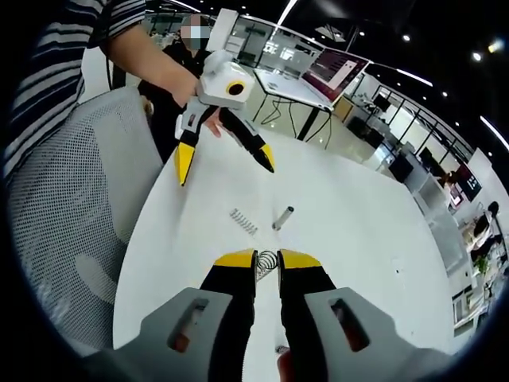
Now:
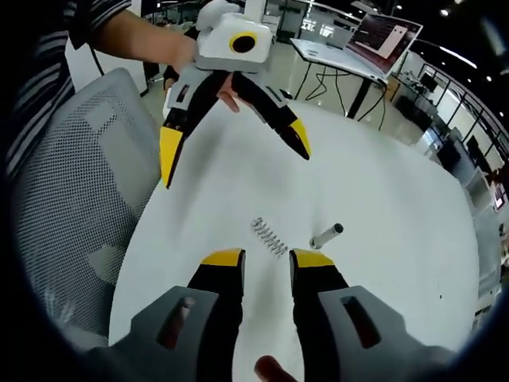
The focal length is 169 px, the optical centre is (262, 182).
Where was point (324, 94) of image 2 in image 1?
[278, 118]
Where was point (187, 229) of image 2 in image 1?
[183, 218]
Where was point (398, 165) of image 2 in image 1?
[340, 175]
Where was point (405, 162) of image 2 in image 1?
[348, 173]
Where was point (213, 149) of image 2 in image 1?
[195, 162]
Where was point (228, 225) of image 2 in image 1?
[213, 215]
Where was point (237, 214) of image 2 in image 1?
[219, 207]
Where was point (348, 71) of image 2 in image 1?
[300, 101]
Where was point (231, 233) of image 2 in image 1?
[216, 220]
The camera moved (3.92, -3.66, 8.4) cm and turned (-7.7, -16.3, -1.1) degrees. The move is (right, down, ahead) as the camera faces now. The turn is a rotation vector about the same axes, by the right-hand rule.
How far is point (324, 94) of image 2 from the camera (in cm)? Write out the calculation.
Same point in image 1: (278, 118)
Lens distortion: too large to triangulate
Depth by eye ≈ 211.5 cm
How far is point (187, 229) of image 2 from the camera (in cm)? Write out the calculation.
Same point in image 1: (183, 218)
Lens distortion: too large to triangulate
Depth by eye ≈ 18.2 cm
